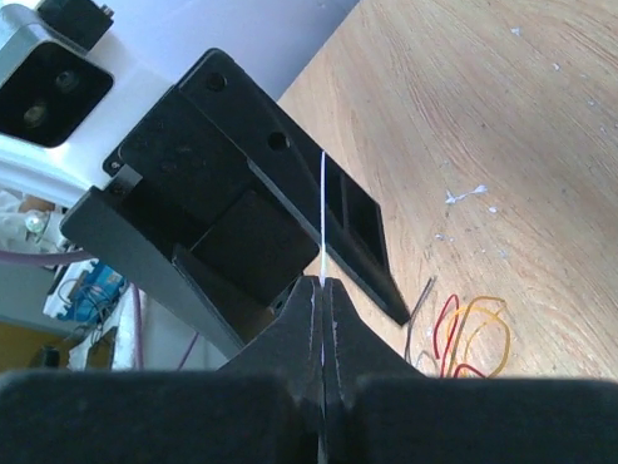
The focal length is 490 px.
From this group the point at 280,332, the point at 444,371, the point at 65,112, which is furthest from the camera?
the point at 444,371

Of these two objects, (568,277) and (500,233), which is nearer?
(568,277)

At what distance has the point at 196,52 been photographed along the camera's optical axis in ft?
2.454

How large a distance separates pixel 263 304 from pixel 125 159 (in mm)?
85

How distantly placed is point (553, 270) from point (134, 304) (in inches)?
26.26

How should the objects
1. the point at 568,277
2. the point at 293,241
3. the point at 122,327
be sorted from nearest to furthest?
the point at 293,241, the point at 568,277, the point at 122,327

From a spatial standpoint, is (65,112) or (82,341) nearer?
(65,112)

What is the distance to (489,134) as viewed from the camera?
405mm

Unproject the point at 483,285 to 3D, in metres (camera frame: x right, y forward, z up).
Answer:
(0.130, 0.359, -0.040)

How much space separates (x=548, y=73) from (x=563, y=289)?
0.591 ft

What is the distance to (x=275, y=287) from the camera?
226mm

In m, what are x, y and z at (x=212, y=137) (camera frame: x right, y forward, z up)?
(-0.040, 0.205, 0.039)

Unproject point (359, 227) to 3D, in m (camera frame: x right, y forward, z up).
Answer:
(0.022, 0.211, 0.002)

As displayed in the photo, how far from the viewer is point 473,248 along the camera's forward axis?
0.378 metres

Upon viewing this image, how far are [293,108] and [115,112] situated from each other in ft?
1.747

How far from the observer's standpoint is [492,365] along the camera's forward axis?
1.081 feet

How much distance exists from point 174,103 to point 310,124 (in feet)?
1.553

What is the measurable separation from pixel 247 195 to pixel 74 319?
1.008 m

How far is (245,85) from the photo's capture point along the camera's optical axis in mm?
189

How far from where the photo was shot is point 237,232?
0.219 metres

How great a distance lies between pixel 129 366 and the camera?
79.6 cm

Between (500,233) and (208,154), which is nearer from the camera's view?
(208,154)

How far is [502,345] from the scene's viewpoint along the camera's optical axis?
12.95 inches
